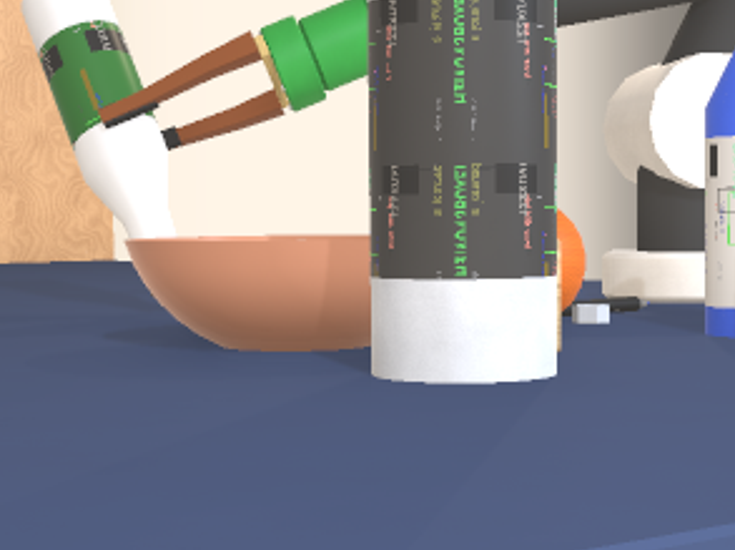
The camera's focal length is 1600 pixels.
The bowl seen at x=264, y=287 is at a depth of 0.731 meters.
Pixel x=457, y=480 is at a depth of 0.396 meters.
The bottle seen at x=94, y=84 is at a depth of 1.082 meters.
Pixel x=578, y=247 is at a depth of 0.899 meters.
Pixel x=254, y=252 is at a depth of 0.724 meters.
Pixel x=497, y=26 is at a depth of 0.616 meters.
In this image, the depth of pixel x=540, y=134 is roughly 0.629 meters.
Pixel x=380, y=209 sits 0.638 meters from the camera.
